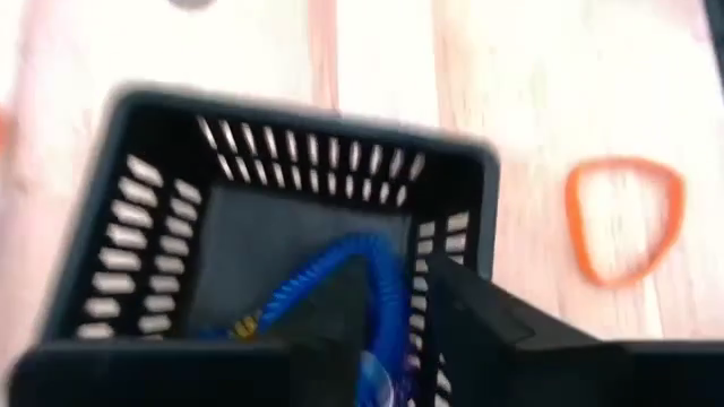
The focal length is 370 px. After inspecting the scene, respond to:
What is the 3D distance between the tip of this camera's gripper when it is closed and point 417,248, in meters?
0.041

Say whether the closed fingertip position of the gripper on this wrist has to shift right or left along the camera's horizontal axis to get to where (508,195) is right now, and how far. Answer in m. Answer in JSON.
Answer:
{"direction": "right", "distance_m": 0.054}

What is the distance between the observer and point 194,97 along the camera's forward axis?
105 millimetres

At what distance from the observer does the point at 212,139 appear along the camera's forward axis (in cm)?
12.1

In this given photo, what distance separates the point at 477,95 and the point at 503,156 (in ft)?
0.102

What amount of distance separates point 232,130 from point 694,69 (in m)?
0.225

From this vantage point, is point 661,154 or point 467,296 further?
point 661,154

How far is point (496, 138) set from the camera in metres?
0.167

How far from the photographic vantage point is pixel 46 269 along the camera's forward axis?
13.9 cm

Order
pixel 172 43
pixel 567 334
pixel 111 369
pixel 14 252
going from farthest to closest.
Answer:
pixel 172 43
pixel 14 252
pixel 567 334
pixel 111 369

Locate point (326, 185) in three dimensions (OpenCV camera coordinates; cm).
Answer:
(-1.5, -0.8, 14.3)

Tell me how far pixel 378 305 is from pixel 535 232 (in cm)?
8.6

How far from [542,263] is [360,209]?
0.270 ft

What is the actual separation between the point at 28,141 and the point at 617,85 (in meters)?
0.265

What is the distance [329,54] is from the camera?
16.7cm

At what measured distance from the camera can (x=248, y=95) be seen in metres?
0.160

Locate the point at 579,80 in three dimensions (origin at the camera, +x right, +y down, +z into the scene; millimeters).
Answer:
(105, -61, 177)

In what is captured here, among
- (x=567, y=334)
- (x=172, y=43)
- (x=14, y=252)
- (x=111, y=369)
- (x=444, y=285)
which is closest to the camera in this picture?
(x=111, y=369)

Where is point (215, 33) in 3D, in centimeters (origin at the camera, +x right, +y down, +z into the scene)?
(-6.7, -7.8, 16.4)

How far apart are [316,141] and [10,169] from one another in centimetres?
13.1

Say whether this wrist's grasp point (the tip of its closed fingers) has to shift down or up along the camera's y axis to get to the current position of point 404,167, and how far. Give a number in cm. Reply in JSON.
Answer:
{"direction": "up", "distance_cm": 3.2}

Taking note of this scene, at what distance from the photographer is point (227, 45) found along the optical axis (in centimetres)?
16.3

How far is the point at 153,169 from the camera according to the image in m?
0.117

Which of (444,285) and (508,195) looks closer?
(444,285)

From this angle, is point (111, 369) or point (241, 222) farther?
point (241, 222)

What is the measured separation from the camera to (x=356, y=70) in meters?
0.167

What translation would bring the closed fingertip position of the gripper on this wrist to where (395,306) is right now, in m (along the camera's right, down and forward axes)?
(0.000, 0.013, 0.007)
